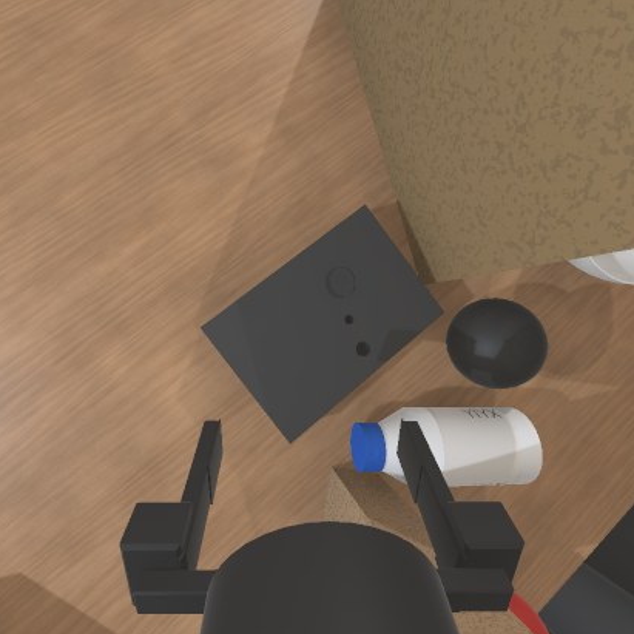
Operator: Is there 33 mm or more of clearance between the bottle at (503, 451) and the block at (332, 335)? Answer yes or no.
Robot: No
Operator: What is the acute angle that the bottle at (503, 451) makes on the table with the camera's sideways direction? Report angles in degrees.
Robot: ~2 deg
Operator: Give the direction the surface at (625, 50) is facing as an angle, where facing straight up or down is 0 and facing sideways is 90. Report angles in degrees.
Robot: ~90 deg
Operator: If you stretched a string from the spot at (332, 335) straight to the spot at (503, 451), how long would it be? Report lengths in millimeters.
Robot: ~128 mm
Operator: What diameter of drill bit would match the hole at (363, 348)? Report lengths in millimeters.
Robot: ~10 mm
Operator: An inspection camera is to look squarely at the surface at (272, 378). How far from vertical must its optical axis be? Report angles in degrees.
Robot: ~0 deg
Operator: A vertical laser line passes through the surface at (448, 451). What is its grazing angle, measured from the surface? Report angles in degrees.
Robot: ~80 deg
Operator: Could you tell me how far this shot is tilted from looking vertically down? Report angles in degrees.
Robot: ~13 deg
